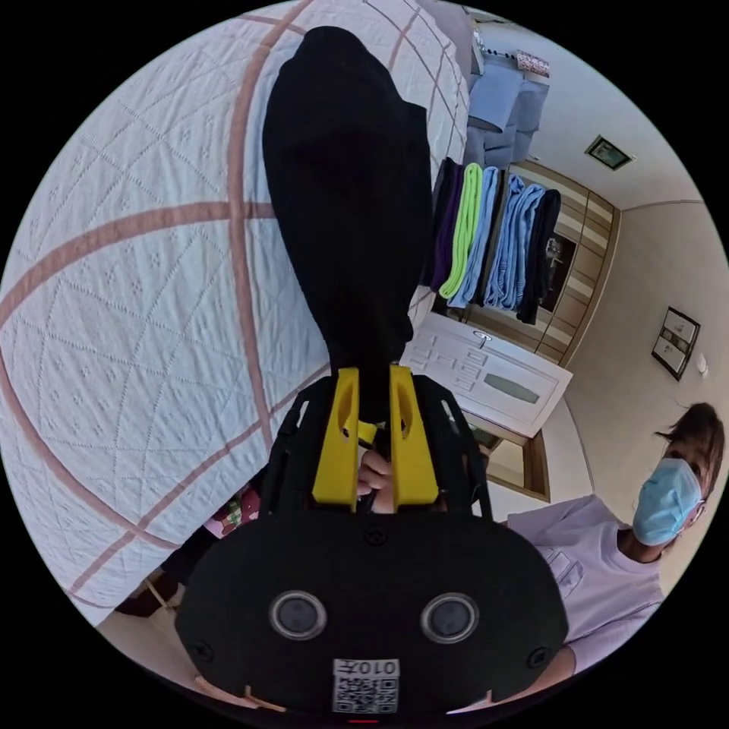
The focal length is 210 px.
What's nearer the camera in this picture, the spot at pixel column 459, row 364 or the spot at pixel column 480, row 219?
Answer:
The spot at pixel column 480, row 219.
Give the depth of the spot at pixel column 267, row 433 relative to the camera. Report lengths in cm.
Answer:
21 centimeters.
The spot at pixel column 267, row 433 is how far from the spot at pixel column 459, row 364 (cm)?
Answer:
209 centimeters.
